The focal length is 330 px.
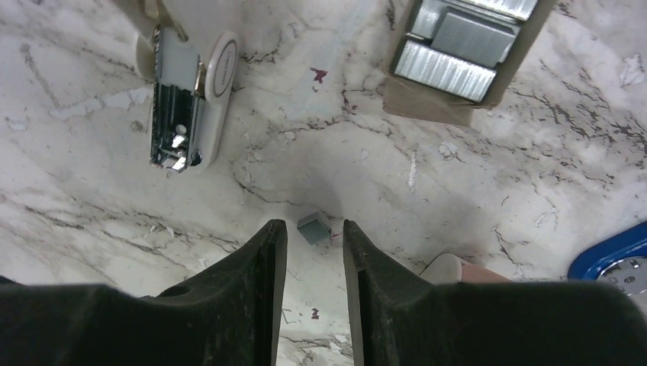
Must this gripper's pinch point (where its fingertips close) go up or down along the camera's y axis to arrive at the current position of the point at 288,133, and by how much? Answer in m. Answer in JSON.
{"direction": "up", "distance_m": 0.041}

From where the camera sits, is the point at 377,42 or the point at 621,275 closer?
the point at 377,42

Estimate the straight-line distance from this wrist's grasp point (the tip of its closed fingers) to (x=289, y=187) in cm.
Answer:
2.2

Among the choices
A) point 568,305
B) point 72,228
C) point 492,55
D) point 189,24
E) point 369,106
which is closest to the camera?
point 568,305

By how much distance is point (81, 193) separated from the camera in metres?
0.17

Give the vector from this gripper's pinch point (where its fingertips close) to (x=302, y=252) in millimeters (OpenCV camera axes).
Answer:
(-7, 16, 25)

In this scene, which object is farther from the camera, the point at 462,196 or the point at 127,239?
the point at 127,239

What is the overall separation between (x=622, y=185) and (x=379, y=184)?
0.10m

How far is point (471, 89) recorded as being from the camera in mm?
120

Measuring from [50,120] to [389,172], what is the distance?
0.15 metres

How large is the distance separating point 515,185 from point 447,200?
0.03 m

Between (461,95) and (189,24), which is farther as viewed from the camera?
(461,95)

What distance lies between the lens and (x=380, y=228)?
16.2cm

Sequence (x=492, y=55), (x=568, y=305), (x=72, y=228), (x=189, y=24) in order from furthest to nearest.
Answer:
(x=72, y=228) > (x=492, y=55) > (x=189, y=24) > (x=568, y=305)

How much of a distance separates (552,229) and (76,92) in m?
0.22

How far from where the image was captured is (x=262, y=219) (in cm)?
16.5

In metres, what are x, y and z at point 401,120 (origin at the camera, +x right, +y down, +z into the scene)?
(0.031, -0.026, 0.135)

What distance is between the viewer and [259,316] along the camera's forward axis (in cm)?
9.1

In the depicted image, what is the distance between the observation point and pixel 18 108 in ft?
0.48

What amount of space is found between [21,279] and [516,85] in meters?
0.29

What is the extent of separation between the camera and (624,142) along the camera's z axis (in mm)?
132

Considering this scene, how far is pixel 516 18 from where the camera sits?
0.350ft

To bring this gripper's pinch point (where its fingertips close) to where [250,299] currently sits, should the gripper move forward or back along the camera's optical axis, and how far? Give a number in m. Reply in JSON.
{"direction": "back", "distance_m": 0.067}

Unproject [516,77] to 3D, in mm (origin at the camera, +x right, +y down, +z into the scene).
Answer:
(72, -41, 124)

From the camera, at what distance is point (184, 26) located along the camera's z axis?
82mm

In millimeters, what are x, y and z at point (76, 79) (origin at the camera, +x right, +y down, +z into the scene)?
(-105, -44, 138)

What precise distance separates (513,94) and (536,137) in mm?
22
